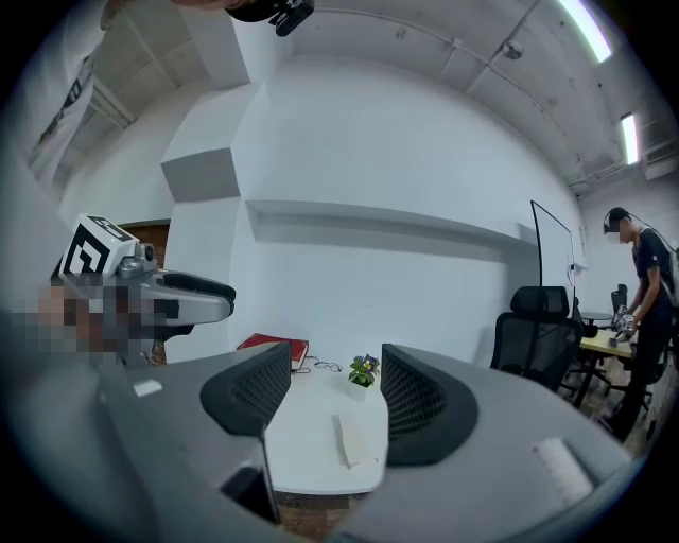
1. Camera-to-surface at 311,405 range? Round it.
42 centimetres
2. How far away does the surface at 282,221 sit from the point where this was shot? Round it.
79 centimetres
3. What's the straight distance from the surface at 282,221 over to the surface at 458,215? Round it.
90 centimetres
